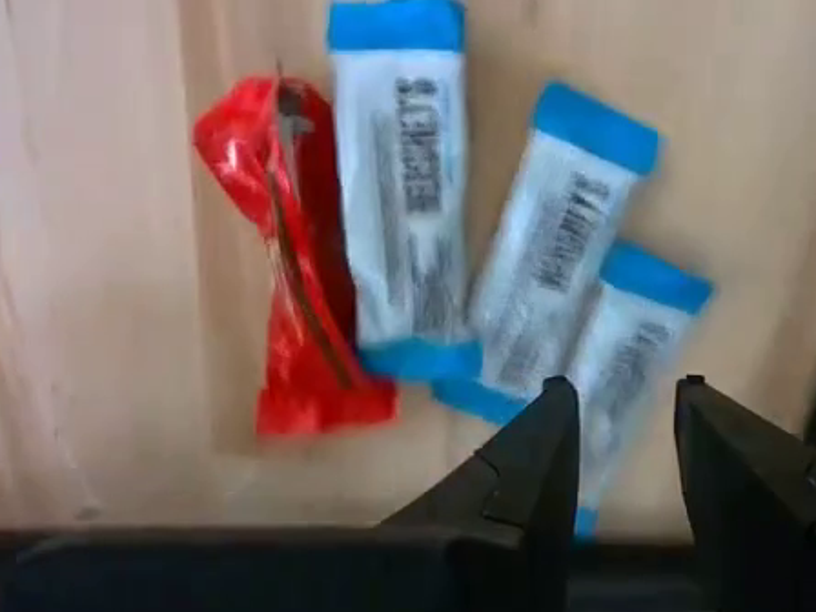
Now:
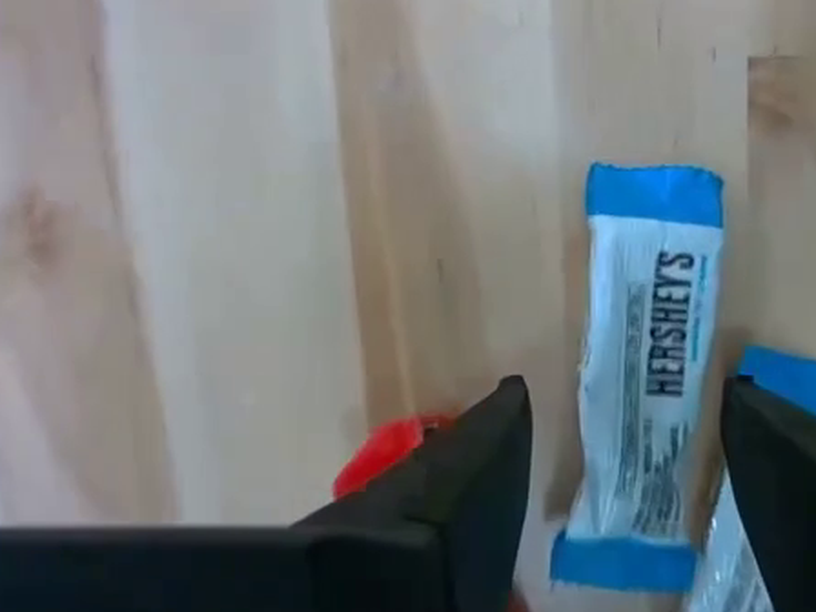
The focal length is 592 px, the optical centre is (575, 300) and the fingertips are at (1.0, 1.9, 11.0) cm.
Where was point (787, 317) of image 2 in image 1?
[595, 65]
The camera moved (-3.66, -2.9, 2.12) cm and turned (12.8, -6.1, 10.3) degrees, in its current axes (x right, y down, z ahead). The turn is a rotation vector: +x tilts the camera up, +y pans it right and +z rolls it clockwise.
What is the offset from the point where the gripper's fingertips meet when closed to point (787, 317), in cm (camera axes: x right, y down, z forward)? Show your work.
Same point in image 1: (595, 65)
Lens distortion: small
Without the rotation = (595, 65) rotated by (-12.8, 6.1, -10.3) degrees = (627, 201)
Disparity in x = 627 − 787 = -160 px
Pixels from centre = 627 − 575 = 52 px
Depth = (focal length × move right − pixels from centre × move ahead) ÷ disparity = (592 × (-3.66) − 52 × 2.12) ÷ (-160) = (-2166.72 − 110.24) ÷ (-160) = -2276.96 ÷ (-160) = 14.2 cm
Right of the camera = (x − centre x) × depth ÷ focal length = (787 − 575) × 14.2 ÷ 592 = 5.1 cm
Down from the camera = (y − centre y) × depth ÷ focal length = (317 − 300) × 14.2 ÷ 592 = 0.4 cm
From the fingertips = (right, down, depth) − fingertips = (5.1, 0.4, 14.2) − (1.0, 1.9, 11.0) = (4.1, -1.5, 3.2) cm
Between the fingers? no
